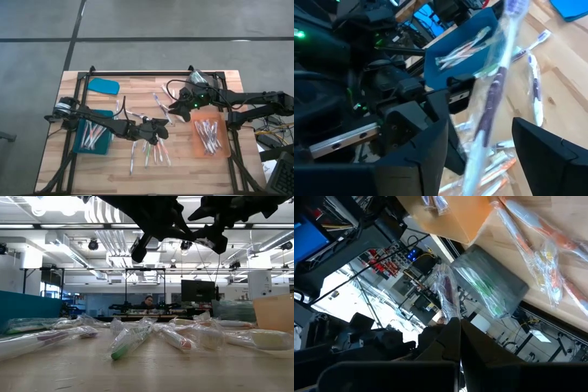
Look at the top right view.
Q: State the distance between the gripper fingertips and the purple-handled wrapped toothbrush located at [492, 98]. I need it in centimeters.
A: 4.4 centimeters.
